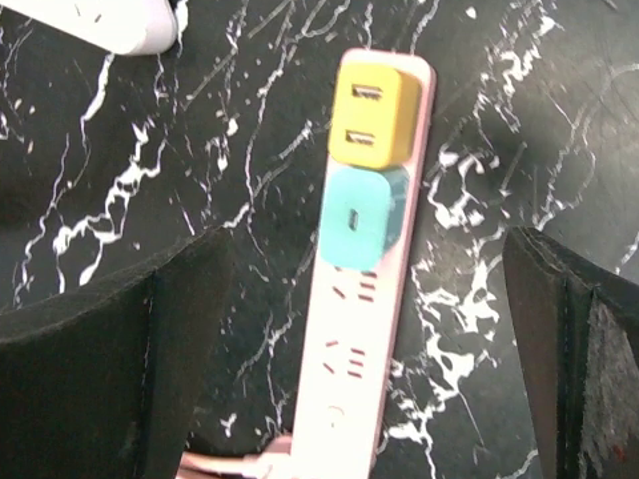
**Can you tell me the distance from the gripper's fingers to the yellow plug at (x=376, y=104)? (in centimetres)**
7.0 cm

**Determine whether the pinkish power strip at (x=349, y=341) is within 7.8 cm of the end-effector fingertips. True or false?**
false

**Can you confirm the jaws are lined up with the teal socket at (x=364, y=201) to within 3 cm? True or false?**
false

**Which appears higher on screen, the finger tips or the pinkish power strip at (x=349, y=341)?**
the finger tips

